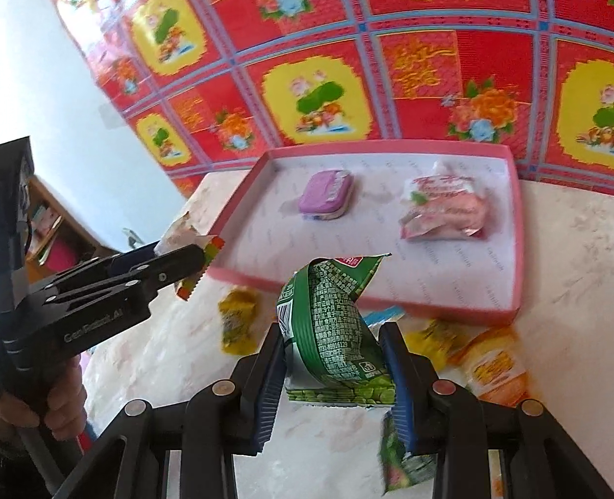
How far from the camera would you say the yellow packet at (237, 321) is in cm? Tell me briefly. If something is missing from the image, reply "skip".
The depth is 23.6 cm.

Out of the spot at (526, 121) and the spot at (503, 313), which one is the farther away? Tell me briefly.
Farther: the spot at (526, 121)

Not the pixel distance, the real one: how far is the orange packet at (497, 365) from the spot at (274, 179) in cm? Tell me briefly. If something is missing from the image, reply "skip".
It's about 31.7 cm.

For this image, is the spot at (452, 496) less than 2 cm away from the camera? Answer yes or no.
no

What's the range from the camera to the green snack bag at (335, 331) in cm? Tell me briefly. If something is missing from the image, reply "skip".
9.5 cm, roughly.

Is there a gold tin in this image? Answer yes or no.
no

